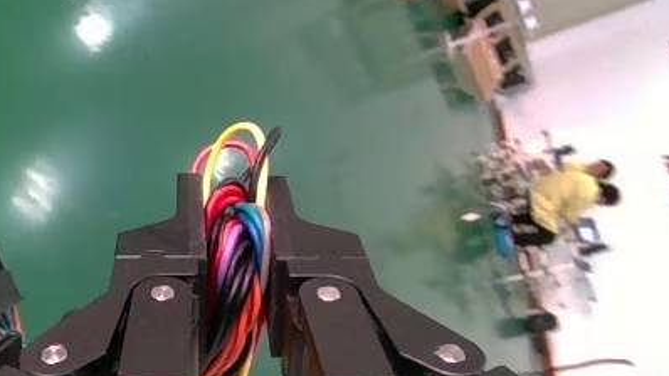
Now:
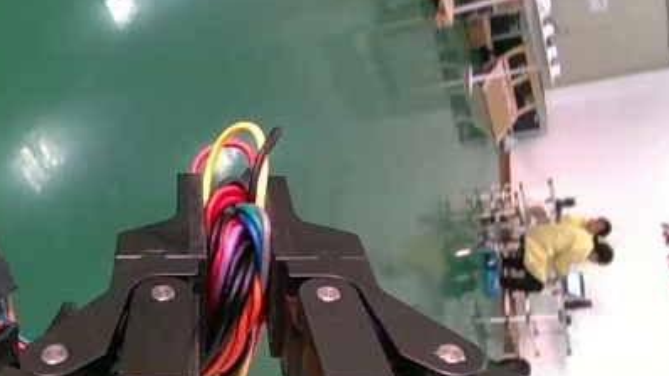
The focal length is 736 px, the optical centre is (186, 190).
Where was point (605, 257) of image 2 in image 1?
[613, 198]
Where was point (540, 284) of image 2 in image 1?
[553, 235]
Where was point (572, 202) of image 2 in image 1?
[570, 149]
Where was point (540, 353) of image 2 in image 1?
[564, 303]
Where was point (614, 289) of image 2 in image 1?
[626, 228]
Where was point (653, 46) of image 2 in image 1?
out of view
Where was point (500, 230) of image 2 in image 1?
[503, 189]
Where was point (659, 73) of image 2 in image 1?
[635, 8]
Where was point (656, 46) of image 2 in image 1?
out of view
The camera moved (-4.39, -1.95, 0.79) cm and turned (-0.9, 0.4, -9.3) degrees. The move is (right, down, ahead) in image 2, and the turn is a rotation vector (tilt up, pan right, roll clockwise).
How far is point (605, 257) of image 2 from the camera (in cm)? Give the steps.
Same point in image 1: (613, 198)
Lens distortion: small
Without the rotation = (613, 198) rotated by (0.9, -0.4, 9.3) degrees = (600, 255)
Shift in x = 600 - 605 = -5 px, too small to triangulate
Estimated depth ≈ 603.0 cm
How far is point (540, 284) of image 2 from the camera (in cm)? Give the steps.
Same point in image 1: (553, 235)
Lens distortion: small
Without the rotation = (553, 235) rotated by (0.9, -0.4, 9.3) degrees = (535, 281)
Shift in x = 535 - 540 = -5 px, too small to triangulate
Estimated depth ≈ 620.4 cm
